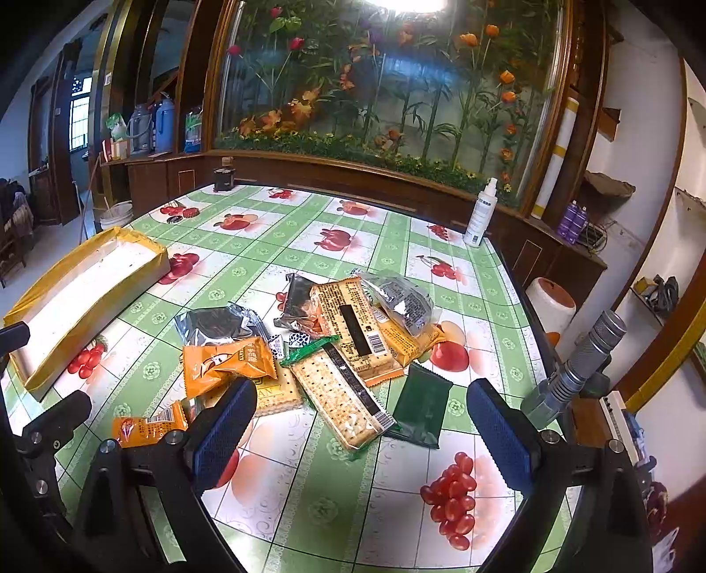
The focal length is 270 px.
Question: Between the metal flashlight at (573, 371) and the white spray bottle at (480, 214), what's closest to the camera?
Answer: The metal flashlight

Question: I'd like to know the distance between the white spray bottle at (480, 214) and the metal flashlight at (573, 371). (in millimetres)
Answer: Approx. 451 millimetres

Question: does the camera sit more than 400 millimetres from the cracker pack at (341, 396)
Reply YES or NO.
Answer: NO

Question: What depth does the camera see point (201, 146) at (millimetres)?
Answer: Approx. 1183 millimetres

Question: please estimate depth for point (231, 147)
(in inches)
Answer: Approx. 47.9 inches

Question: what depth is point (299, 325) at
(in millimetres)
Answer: Approx. 282 millimetres

